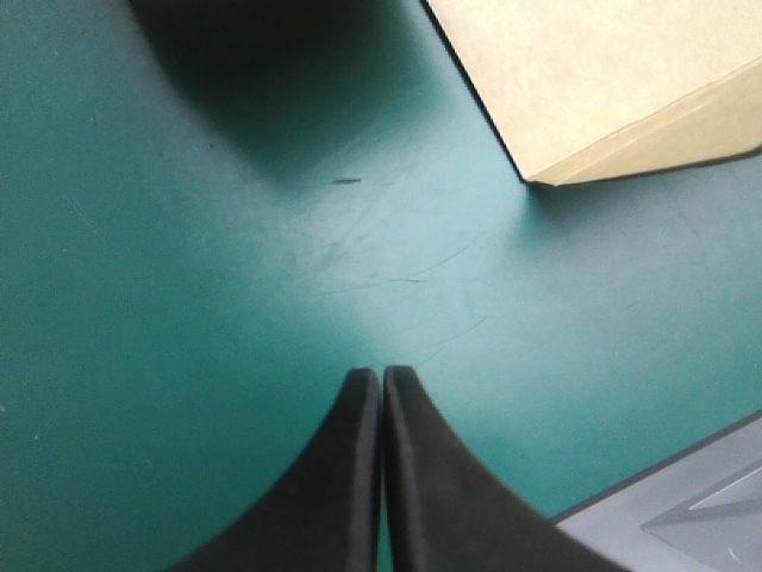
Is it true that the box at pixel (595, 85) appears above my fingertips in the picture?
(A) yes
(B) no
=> (A)
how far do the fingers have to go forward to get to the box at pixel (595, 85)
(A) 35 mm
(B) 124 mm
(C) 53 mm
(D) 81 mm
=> (B)
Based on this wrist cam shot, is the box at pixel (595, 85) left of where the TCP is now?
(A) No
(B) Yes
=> (A)
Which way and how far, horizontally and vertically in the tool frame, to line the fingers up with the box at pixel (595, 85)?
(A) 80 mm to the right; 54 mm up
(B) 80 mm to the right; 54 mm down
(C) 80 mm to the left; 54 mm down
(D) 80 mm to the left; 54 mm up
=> (A)
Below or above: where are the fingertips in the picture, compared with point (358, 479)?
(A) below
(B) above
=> (B)
